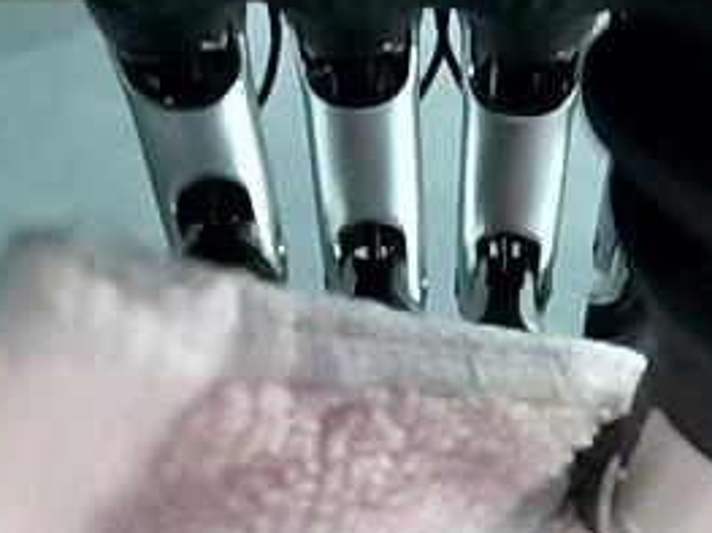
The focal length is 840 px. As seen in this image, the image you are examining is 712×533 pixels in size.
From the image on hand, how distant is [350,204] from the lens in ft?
0.49

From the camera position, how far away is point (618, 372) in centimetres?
12.6

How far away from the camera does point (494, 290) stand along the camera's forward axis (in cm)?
16.0

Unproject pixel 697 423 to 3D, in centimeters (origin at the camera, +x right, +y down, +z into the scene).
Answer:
(3.5, 1.6, 8.2)

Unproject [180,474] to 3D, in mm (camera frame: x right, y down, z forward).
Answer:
(-25, 30, 122)

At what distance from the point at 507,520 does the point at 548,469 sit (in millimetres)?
10

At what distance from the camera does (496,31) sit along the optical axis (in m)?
0.12

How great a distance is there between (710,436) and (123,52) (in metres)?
0.10

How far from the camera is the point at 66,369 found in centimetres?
14.0

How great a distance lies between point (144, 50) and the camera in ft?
0.43

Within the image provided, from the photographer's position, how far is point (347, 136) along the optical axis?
0.15 meters

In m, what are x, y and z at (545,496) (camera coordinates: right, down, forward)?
(0.030, 0.037, 0.129)

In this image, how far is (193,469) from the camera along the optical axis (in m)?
0.12

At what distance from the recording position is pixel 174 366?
0.12 metres

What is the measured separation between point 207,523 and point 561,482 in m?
0.05
